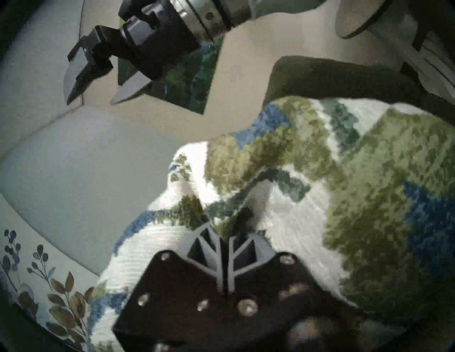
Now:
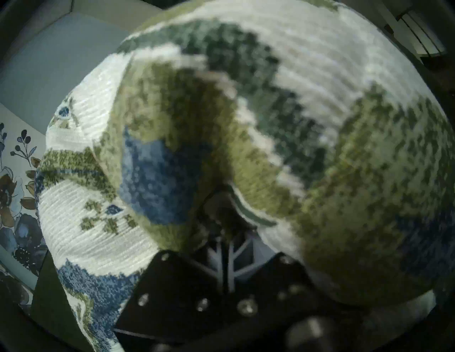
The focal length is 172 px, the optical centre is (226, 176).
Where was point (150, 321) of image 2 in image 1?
on the gripper
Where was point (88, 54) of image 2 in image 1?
[108, 156]
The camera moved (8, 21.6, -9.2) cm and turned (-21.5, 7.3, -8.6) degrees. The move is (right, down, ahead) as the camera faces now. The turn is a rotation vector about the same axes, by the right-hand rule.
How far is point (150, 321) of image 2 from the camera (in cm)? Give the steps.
Same point in image 1: it moves with the camera, so can't triangulate
Depth: about 4.8 cm
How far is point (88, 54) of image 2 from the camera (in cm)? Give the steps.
Same point in image 1: (108, 156)
Lens distortion: too large to triangulate
Depth: about 101.3 cm
